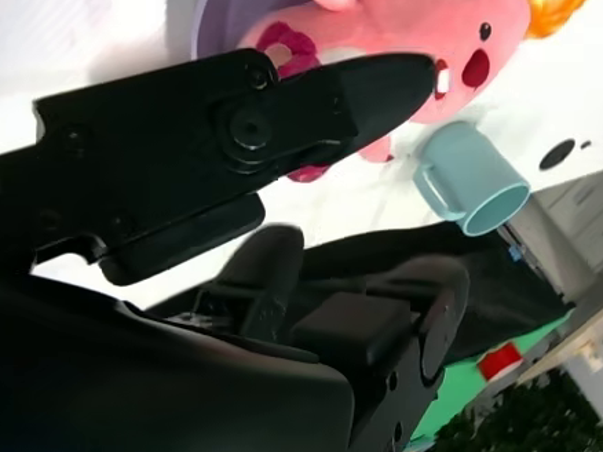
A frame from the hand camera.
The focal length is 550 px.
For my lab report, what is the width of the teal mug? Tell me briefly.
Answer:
It's about 11.2 cm across.
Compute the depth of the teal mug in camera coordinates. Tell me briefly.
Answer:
That's 51.3 cm.
